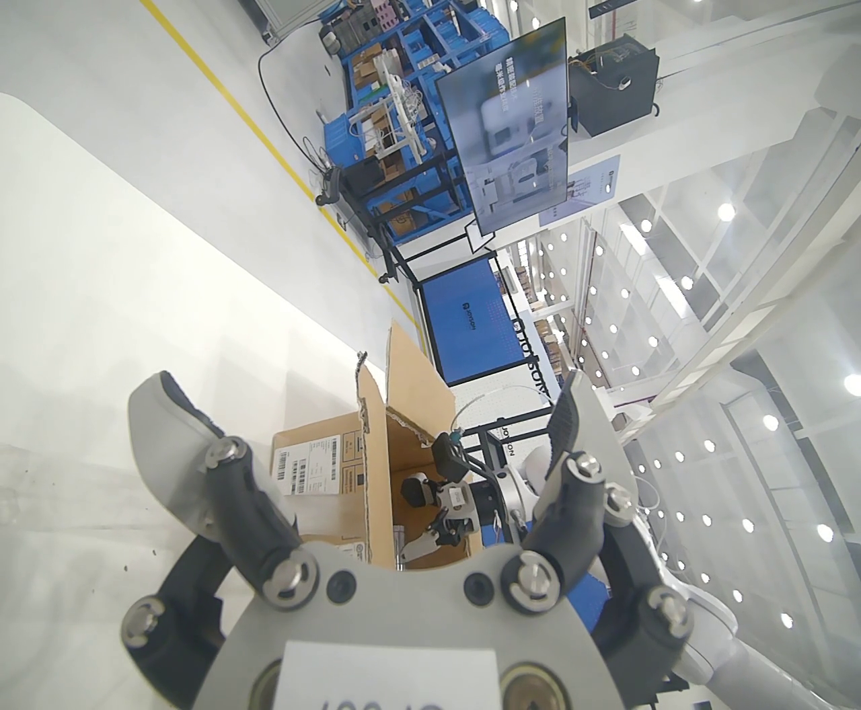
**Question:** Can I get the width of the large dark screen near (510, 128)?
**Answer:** 0.81 meters

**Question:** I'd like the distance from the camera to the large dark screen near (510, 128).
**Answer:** 2.19 meters

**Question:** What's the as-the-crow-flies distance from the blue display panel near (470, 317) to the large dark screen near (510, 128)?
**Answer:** 1.95 meters

